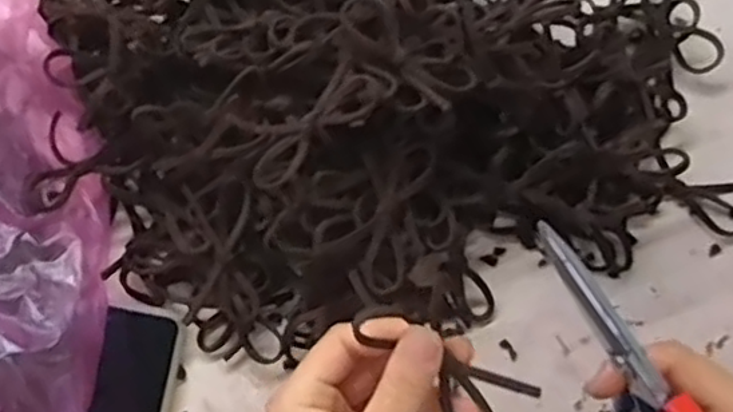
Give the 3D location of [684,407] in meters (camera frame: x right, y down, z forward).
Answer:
(0.119, 0.076, 0.308)

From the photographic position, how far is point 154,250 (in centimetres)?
40.6

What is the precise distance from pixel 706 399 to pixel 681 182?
0.146m

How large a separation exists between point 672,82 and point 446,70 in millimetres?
147

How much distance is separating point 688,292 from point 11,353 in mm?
334

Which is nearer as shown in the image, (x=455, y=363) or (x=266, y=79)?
(x=455, y=363)

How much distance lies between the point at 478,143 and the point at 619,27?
0.117 metres

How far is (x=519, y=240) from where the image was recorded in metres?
0.429

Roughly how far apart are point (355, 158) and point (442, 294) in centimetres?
8.6

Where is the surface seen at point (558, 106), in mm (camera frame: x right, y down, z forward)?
(94, -49, 401)

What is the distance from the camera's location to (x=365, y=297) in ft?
1.233

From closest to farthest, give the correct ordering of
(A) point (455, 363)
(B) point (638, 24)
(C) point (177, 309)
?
1. (A) point (455, 363)
2. (C) point (177, 309)
3. (B) point (638, 24)

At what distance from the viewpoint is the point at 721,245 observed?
0.433 metres

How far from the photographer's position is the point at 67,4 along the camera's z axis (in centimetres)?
39.4

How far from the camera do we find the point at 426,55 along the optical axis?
381 millimetres

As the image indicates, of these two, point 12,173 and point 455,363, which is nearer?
point 455,363

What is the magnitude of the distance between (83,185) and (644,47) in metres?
0.314

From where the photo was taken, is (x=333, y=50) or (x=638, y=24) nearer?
(x=333, y=50)

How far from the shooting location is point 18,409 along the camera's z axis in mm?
329

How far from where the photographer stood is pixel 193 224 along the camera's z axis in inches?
15.61

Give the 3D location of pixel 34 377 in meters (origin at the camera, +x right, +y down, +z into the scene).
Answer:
(-0.141, 0.073, 0.329)

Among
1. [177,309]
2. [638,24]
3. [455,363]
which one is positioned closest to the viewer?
[455,363]

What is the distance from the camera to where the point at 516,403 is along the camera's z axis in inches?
15.87
